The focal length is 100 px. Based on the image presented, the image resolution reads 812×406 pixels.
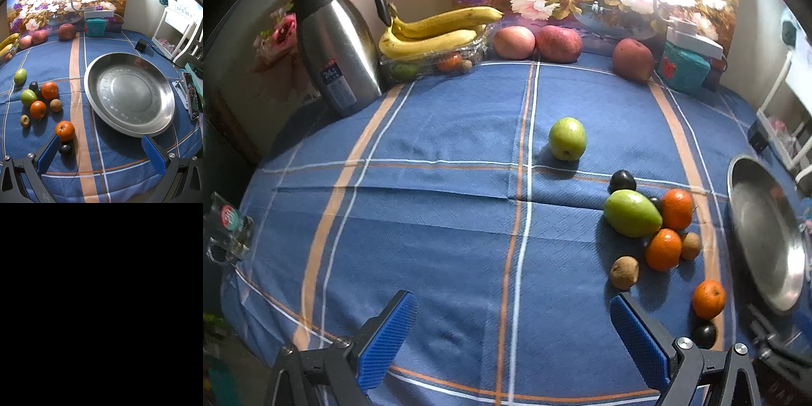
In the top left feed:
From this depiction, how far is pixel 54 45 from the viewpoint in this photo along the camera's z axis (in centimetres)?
29.0

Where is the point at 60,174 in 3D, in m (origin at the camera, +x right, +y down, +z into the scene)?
(-0.075, 0.132, 0.126)

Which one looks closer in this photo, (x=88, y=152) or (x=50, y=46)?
(x=88, y=152)

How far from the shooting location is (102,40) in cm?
33.0

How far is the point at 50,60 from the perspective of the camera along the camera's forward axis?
24.9 centimetres

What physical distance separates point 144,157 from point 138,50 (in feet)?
1.21

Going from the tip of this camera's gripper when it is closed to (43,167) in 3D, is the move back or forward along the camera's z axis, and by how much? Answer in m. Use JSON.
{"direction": "back", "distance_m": 0.071}

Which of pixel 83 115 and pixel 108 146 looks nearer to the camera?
pixel 108 146

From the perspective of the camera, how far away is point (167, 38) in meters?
0.47

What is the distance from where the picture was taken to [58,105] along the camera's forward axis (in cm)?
17.4

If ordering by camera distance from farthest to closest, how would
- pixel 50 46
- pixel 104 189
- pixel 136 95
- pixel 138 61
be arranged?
pixel 50 46, pixel 138 61, pixel 136 95, pixel 104 189

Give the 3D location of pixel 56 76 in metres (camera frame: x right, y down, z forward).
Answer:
(-0.114, -0.065, 0.223)

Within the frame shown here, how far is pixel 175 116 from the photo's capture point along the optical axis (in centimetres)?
21.3

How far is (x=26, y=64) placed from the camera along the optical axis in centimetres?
24.1

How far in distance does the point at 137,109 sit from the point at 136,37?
0.43 meters

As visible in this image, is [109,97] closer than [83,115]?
No

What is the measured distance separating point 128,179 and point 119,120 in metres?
0.13

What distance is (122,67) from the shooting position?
0.26 metres

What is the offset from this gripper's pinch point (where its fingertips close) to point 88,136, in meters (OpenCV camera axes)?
(-0.023, 0.020, 0.043)

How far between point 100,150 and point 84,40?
0.36 meters

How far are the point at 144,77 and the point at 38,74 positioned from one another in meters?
0.30

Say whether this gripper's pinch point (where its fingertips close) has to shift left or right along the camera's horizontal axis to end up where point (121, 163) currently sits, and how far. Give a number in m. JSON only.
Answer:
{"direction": "right", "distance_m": 0.038}

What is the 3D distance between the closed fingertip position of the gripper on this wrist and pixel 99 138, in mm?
49

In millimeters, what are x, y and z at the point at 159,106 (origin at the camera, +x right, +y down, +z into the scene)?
(151, 10, 219)

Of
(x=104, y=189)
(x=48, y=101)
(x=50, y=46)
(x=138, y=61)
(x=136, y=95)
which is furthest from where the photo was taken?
(x=50, y=46)

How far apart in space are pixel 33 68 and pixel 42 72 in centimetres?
4.7

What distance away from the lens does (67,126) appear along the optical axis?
148 mm
